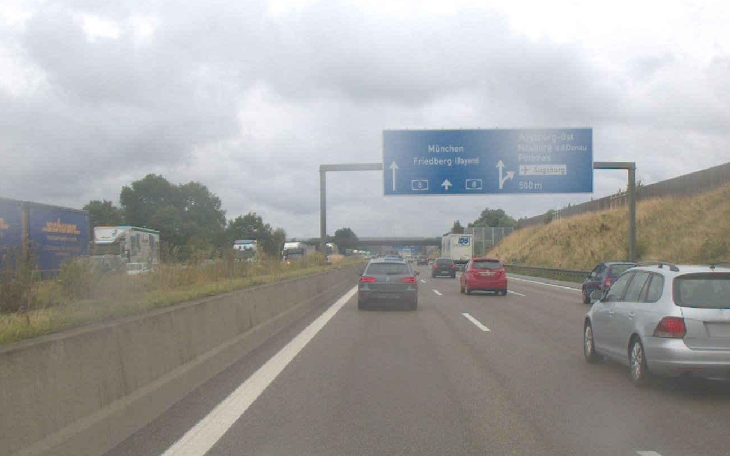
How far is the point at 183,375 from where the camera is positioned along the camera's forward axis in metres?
9.75

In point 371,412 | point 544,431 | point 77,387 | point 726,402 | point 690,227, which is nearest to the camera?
point 77,387

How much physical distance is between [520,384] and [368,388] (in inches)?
77.2

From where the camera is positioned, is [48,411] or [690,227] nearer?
[48,411]

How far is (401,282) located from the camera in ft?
79.7

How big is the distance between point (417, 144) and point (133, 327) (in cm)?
5344

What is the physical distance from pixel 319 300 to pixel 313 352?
1292 cm

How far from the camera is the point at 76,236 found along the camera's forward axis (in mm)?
45162

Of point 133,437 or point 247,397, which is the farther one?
point 247,397

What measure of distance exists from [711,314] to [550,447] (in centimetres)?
263

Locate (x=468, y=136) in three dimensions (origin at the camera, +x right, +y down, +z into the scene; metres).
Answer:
(6.97, -5.88, 61.00)

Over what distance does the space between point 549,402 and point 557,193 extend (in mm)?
52180

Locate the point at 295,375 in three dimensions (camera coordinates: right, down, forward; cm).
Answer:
(-90, 183, 1187)

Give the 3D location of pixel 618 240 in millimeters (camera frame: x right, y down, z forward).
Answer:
(21698, 1008, 76955)

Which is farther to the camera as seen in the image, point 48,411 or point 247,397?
point 247,397

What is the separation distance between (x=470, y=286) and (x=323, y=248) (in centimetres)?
2581

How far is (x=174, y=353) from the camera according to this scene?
9618 millimetres

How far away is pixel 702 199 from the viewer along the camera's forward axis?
6618cm

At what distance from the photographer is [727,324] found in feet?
29.0

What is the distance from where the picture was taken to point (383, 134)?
61204 millimetres

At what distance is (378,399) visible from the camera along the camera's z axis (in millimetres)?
9672

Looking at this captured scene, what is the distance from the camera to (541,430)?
8.02 metres

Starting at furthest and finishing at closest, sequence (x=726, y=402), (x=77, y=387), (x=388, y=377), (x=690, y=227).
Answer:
(x=690, y=227)
(x=388, y=377)
(x=726, y=402)
(x=77, y=387)
